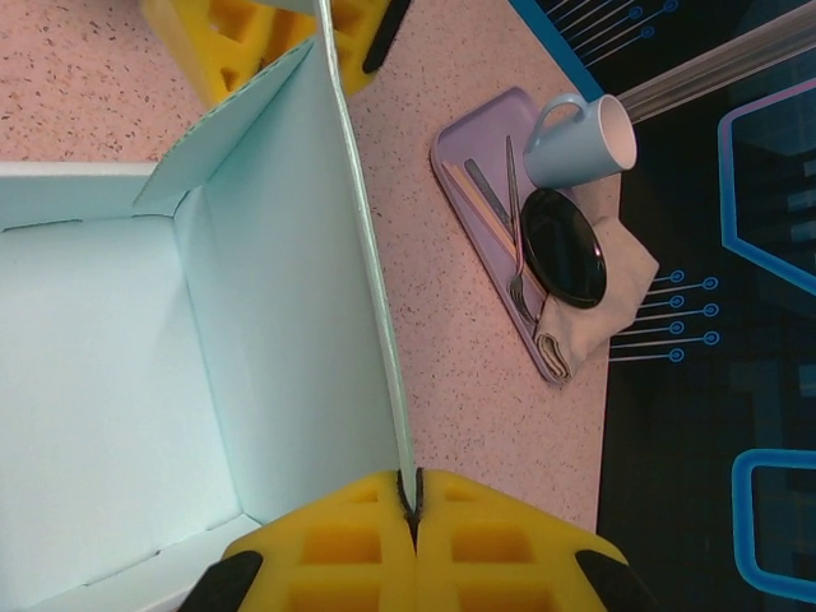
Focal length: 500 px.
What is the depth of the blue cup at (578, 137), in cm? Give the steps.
True span ≈ 12.0 cm
Opposite edges: (525, 151), (631, 124)
Apparent span = √((631 - 525)² + (151 - 124)²) = 109 px
Depth = focal length · true span / apparent span = 500 · 12.0 / 109 = 55.0 cm
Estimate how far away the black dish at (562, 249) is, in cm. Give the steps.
True span ≈ 14.6 cm
Opposite edges: (528, 198), (598, 303)
Apparent span = √((598 - 528)² + (303 - 198)²) = 126 px
Depth = focal length · true span / apparent span = 500 · 14.6 / 126 = 57.9 cm
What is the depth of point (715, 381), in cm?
56.4
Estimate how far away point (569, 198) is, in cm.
64.7
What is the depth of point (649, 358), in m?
0.631
